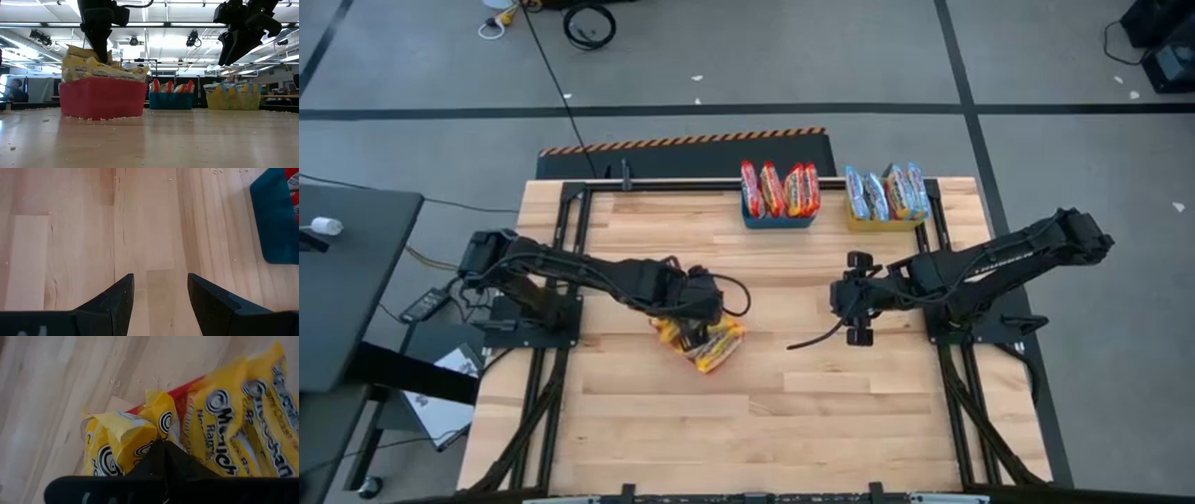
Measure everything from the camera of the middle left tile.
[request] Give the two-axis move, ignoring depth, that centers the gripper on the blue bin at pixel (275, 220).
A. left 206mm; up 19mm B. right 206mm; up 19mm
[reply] B
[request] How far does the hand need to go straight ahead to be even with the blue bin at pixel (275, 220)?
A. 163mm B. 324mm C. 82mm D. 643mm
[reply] A
